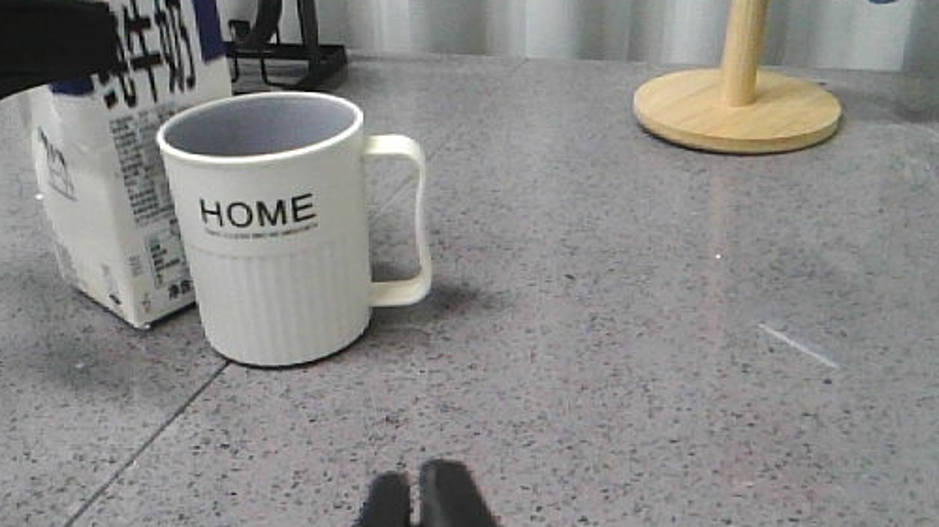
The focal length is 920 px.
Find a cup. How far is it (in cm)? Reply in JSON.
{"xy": [279, 230], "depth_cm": 35.9}
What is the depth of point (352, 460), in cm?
33.9
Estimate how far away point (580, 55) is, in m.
0.789
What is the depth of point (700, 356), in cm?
38.2
